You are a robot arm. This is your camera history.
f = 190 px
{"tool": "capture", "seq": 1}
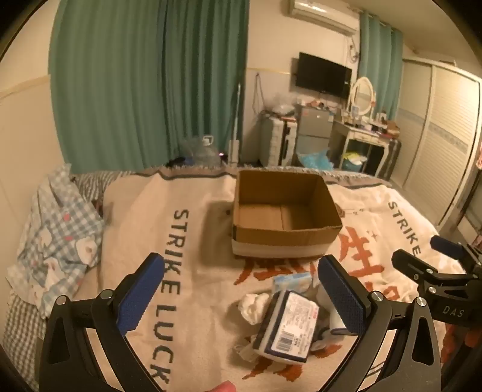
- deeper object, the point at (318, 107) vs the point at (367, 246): The point at (318, 107).
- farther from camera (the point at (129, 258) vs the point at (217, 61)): The point at (217, 61).
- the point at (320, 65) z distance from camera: 1.53 meters.
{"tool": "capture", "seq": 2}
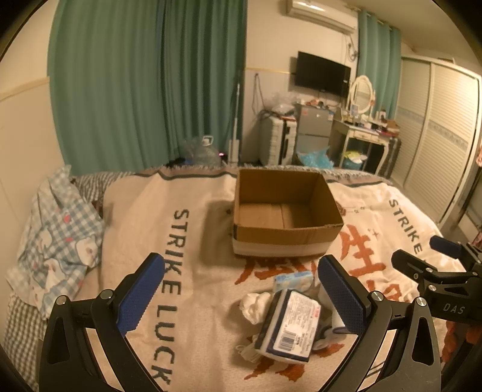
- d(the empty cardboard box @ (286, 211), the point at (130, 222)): 0.41 meters.
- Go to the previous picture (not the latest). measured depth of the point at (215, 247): 0.41 meters.
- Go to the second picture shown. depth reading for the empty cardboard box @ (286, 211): 0.50 meters.
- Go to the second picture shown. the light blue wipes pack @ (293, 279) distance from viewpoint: 0.30 meters.
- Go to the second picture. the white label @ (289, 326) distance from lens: 0.22 meters.
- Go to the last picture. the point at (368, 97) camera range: 1.68 meters.
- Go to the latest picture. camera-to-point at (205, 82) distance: 1.74 meters.
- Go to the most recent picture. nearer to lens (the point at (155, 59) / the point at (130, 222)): The point at (130, 222).
